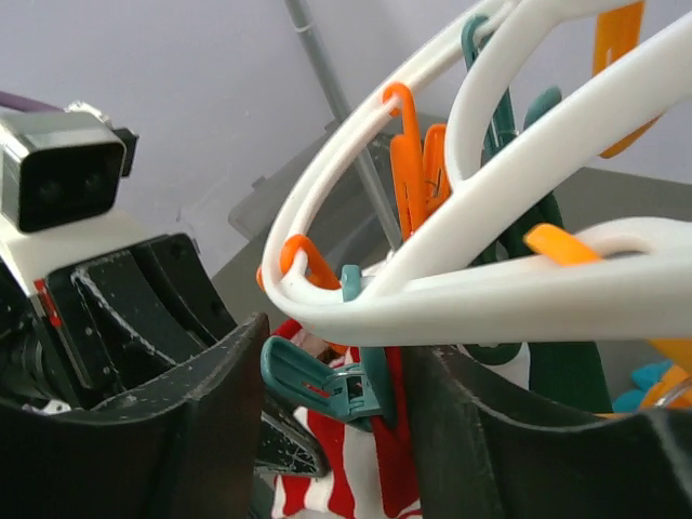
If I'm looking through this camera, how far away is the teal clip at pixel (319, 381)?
14.3 cm
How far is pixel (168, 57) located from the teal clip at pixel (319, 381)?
83.0 cm
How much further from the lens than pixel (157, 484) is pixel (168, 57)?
72.1 cm
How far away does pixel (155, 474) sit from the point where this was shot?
5.8 cm
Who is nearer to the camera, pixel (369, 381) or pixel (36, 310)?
pixel (369, 381)
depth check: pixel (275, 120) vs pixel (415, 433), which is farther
pixel (275, 120)
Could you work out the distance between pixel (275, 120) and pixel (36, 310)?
88.1 cm
